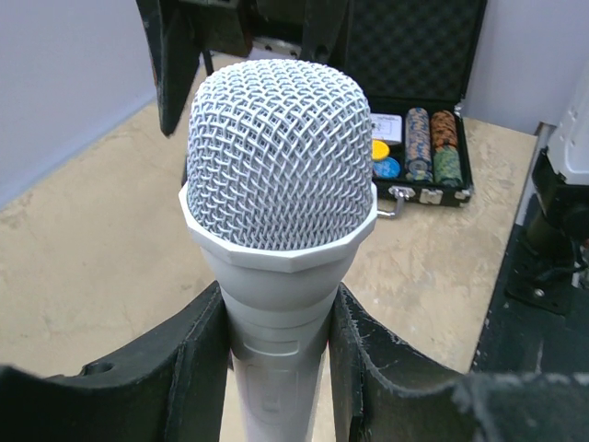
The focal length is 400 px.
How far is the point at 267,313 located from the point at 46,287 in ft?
1.74

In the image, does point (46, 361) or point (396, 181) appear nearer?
point (46, 361)

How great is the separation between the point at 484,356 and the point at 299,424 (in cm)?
36.0

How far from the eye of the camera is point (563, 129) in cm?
39.6

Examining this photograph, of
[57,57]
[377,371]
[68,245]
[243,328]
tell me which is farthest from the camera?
[57,57]

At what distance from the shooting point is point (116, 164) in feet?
2.26

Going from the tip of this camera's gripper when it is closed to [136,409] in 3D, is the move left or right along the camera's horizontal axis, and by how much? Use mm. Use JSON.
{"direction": "left", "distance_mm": 18}

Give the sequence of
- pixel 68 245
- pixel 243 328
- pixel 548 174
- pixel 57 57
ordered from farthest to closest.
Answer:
1. pixel 57 57
2. pixel 68 245
3. pixel 548 174
4. pixel 243 328

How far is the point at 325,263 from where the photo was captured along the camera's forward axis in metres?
0.09

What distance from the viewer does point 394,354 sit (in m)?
0.08

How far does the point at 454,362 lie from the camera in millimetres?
436

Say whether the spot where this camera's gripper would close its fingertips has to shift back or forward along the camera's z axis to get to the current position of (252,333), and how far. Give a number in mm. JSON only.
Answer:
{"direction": "back", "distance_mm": 34}

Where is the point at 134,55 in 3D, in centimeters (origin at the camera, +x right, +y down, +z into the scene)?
(-31.3, -32.4, 78.0)

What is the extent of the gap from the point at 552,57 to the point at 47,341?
0.83 m

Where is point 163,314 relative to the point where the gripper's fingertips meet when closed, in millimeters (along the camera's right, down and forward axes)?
(-157, 90, 342)

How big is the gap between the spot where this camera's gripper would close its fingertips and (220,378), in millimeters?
40

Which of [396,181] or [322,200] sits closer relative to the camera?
[322,200]

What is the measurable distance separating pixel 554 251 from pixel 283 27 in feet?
1.42

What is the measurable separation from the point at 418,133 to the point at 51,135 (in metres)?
0.62

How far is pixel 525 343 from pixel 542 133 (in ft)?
1.41

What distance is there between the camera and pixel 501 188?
61.2 centimetres

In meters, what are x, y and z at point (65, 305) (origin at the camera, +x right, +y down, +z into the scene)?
(-0.292, 0.108, 0.505)

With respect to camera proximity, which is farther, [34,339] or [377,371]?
[34,339]

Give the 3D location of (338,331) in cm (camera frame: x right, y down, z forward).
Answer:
(1.2, 3.0, 10.7)

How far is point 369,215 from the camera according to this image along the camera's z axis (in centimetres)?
9.5

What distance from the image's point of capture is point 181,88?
0.939ft

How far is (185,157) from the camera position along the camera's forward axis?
2.283 ft
